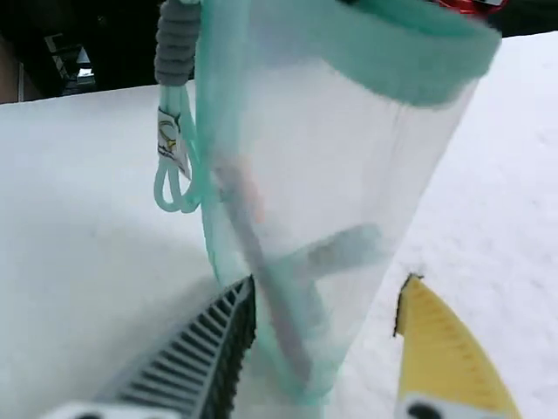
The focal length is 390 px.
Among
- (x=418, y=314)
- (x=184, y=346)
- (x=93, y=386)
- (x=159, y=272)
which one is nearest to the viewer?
(x=184, y=346)

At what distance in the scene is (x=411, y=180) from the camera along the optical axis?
0.360 meters

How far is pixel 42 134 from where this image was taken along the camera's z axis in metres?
0.393

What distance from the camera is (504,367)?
25.9cm

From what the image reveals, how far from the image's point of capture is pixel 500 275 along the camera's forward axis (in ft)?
0.999

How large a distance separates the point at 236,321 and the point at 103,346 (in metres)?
0.192

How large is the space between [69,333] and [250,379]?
0.417 ft

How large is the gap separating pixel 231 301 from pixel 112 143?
1.051 ft

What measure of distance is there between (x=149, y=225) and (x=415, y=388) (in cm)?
27.8

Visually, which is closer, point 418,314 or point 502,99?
point 418,314

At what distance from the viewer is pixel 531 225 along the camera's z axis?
337 millimetres

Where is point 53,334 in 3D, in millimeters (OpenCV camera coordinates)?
(-153, 83, 266)

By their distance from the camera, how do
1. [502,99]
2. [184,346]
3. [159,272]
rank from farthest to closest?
[502,99] > [159,272] > [184,346]

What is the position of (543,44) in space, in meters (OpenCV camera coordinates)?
(0.370, -0.234, 0.550)

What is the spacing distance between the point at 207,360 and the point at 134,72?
0.628m

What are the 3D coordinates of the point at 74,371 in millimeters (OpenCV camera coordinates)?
(-131, 102, 252)

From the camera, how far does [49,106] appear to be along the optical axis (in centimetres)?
42.1

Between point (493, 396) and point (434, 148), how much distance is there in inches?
13.14

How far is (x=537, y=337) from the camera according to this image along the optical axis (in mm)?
273

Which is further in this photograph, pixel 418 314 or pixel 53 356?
pixel 53 356

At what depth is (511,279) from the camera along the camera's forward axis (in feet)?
0.990

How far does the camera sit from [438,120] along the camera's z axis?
0.391m
